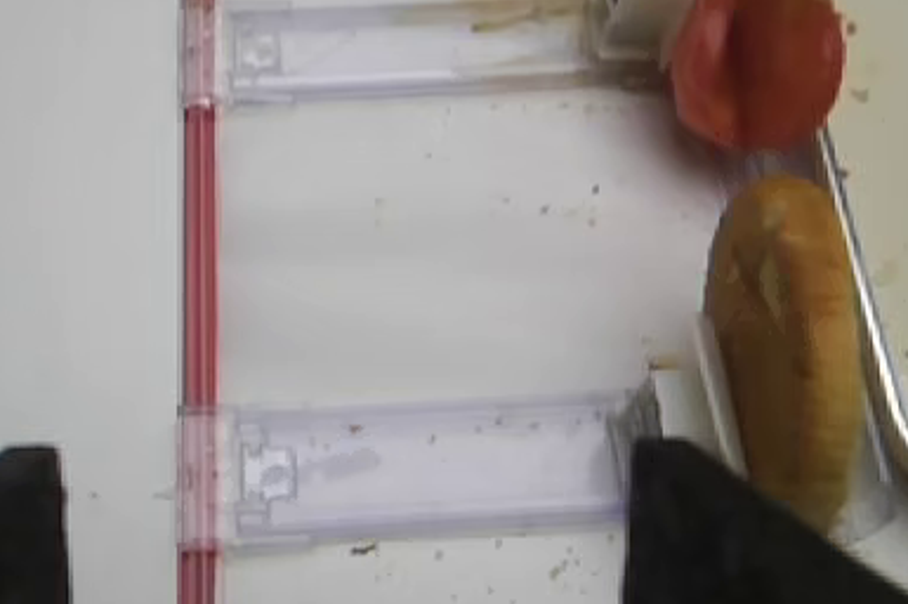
<question>If we only count the gripper's forward direction, how far is the tomato slice at (753, 97) from the fingertips in centimeters? A rough figure will do.</question>
<answer>around 22 cm</answer>
<question>With respect to the gripper, is the tomato slice at (753, 97) located on the left or on the right?</question>
<answer>right</answer>
